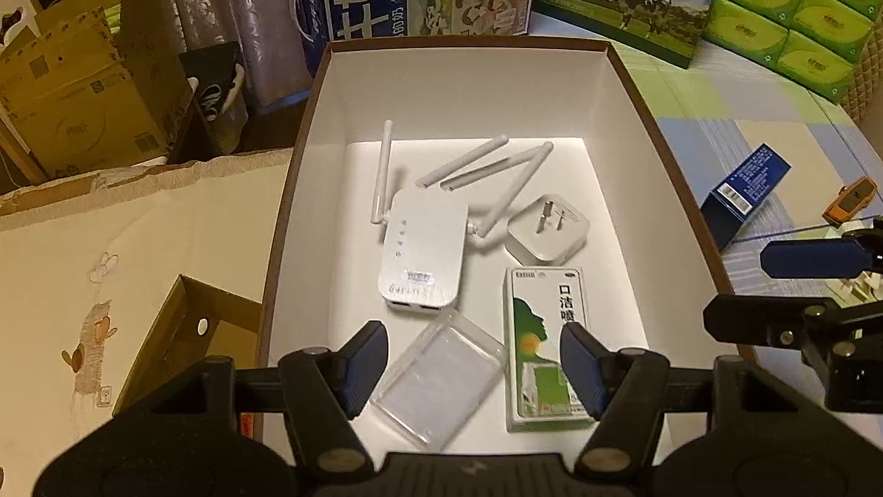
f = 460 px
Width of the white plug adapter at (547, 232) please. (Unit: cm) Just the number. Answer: 5.3
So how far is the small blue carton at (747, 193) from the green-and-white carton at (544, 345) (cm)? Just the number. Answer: 22.1
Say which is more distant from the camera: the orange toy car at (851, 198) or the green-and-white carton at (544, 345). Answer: orange toy car
